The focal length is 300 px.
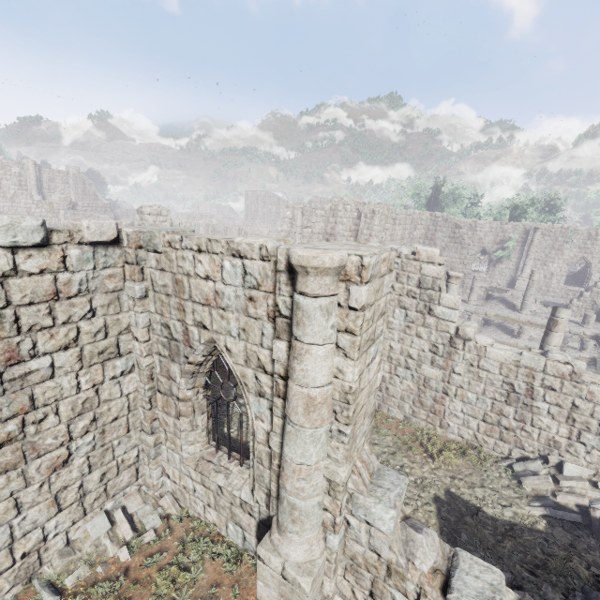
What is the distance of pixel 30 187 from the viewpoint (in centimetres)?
4125

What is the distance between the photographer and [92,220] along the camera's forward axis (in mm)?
5371

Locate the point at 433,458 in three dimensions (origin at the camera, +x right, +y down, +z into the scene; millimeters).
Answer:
(4084, 4858, 9172)

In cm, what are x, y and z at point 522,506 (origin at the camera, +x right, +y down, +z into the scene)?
(571, 531, 770)

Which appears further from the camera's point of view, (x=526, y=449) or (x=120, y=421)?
(x=526, y=449)

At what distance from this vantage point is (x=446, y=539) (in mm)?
6801

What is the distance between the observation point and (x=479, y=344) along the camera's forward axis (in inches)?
358

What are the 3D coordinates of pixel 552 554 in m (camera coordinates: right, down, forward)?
(5.55, 5.59, 6.59)

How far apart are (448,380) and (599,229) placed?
30779 mm

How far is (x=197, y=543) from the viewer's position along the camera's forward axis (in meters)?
6.49

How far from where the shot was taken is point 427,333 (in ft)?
32.3

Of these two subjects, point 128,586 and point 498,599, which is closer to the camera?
point 498,599

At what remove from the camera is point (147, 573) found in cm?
597

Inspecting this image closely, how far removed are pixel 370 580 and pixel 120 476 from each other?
5.70 m

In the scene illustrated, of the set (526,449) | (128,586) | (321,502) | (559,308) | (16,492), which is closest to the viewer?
(321,502)

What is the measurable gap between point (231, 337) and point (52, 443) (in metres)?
3.98

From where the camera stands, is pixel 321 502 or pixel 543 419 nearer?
pixel 321 502

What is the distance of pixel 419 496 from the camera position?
310 inches

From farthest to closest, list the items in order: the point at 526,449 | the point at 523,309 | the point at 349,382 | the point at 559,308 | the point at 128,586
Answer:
the point at 523,309
the point at 559,308
the point at 526,449
the point at 128,586
the point at 349,382

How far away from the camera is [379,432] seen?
10.2 meters

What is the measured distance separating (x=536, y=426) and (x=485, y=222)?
3017cm

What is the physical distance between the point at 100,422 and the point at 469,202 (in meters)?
46.8

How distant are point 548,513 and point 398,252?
784 cm
